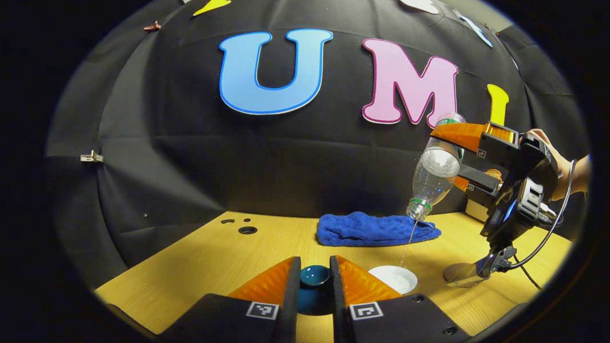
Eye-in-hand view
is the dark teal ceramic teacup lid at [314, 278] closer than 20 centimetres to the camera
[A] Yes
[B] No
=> A
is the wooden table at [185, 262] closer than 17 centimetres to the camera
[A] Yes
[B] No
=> B
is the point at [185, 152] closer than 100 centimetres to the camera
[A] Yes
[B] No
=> A
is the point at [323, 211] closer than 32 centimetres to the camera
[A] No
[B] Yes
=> A
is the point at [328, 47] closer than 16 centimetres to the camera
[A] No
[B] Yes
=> A
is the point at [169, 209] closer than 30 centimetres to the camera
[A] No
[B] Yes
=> A
